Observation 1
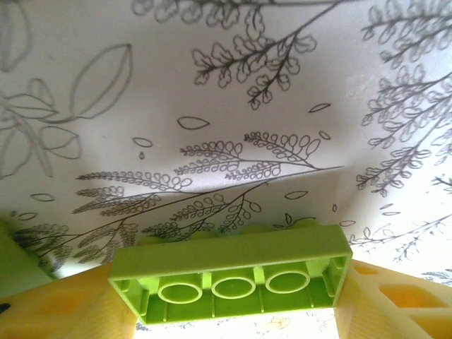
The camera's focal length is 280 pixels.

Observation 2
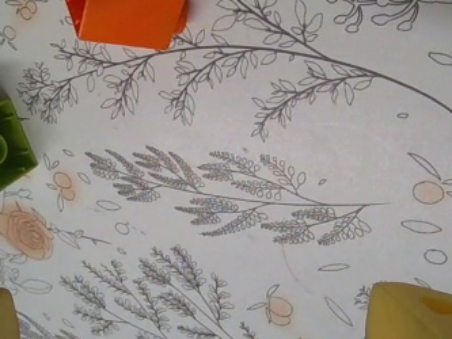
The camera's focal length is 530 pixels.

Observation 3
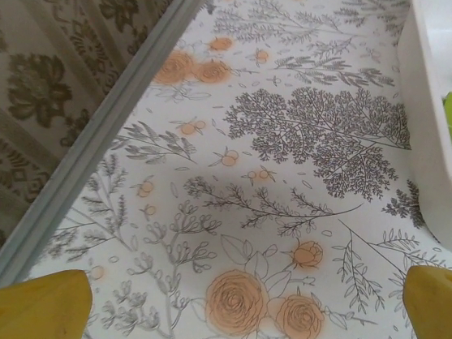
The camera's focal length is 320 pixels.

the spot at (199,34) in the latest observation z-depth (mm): 330
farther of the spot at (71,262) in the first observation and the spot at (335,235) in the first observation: spot at (71,262) in the first observation
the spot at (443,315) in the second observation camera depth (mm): 82
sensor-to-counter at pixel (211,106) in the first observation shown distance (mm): 61
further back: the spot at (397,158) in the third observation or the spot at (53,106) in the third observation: spot at (53,106) in the third observation
